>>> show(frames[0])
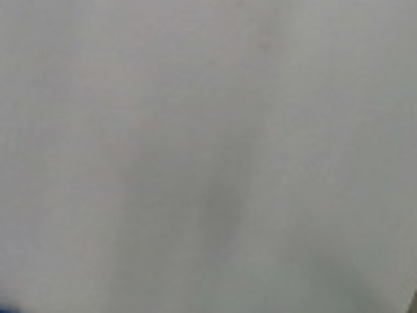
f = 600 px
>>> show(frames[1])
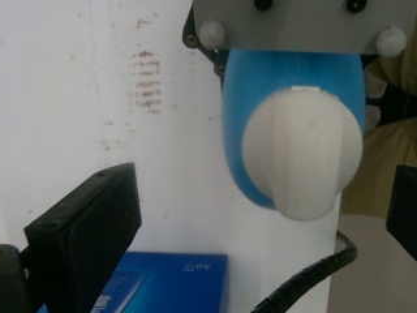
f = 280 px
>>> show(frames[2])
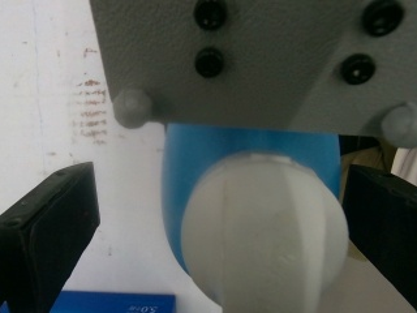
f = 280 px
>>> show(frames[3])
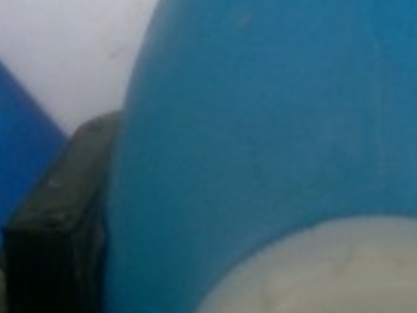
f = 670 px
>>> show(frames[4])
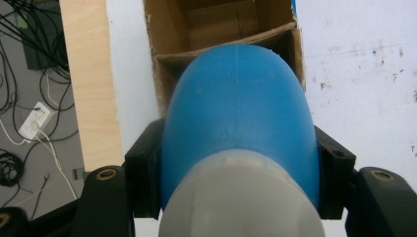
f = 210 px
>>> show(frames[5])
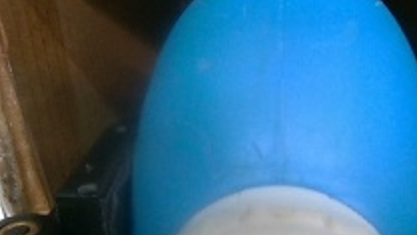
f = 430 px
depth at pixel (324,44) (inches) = 3.0
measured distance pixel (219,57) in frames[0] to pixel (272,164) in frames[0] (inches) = 1.7
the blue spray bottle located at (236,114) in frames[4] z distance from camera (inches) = 2.8
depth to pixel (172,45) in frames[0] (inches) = 7.7
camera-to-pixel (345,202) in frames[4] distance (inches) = 2.9
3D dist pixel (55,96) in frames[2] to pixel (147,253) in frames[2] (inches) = 8.4
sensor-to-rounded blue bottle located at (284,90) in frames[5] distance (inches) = 2.8
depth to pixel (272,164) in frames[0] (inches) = 8.4
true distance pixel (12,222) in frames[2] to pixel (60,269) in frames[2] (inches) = 0.9
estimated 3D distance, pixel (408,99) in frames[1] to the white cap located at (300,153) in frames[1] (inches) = 21.1
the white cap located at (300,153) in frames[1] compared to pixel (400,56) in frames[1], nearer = white cap located at (300,153) in frames[1]
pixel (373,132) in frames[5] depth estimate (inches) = 2.8
